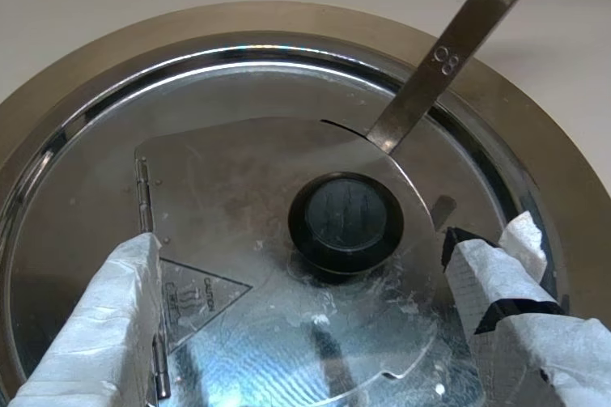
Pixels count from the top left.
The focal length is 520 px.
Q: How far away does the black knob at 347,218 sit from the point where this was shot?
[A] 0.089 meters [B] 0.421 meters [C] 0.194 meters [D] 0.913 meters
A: [C] 0.194 meters
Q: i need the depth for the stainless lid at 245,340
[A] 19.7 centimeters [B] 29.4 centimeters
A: [A] 19.7 centimeters
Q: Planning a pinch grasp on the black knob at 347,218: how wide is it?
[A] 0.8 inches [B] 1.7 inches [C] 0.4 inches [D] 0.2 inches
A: [B] 1.7 inches
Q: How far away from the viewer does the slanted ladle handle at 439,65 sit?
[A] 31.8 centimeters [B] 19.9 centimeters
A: [B] 19.9 centimeters
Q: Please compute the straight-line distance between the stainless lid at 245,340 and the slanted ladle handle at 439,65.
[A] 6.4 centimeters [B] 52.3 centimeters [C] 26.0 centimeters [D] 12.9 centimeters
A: [D] 12.9 centimeters
